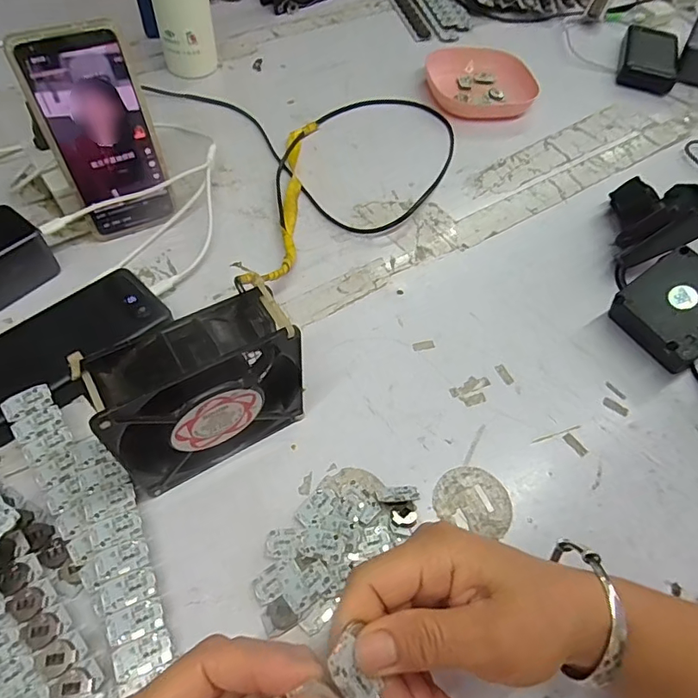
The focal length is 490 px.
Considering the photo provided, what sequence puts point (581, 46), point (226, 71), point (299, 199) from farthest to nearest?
point (581, 46) > point (226, 71) > point (299, 199)

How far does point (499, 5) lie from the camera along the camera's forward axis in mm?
795

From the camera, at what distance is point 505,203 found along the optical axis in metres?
0.537

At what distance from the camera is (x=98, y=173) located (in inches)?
16.86

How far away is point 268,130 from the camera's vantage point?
0.582 meters

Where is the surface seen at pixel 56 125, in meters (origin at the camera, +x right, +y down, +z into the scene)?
(-0.232, -0.178, 0.390)

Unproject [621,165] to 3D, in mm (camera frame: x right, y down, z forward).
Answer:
(330, -222, 595)

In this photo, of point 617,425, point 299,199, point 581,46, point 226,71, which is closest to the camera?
point 617,425

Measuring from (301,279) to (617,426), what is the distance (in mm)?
295

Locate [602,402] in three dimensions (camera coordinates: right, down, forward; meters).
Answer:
(0.208, 0.044, 0.403)

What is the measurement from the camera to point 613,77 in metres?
0.720

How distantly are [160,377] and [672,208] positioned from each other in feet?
1.512

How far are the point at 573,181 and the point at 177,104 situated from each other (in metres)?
0.478

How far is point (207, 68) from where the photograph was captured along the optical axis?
629 mm

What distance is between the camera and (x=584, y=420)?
0.391 m

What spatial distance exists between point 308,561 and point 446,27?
78.3 centimetres

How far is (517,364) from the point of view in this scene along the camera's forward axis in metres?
0.417

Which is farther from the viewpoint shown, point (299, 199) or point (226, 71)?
point (226, 71)

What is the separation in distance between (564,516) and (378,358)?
0.181 m

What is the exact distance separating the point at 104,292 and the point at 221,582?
24.6 cm

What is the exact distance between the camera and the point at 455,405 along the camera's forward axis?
392 mm
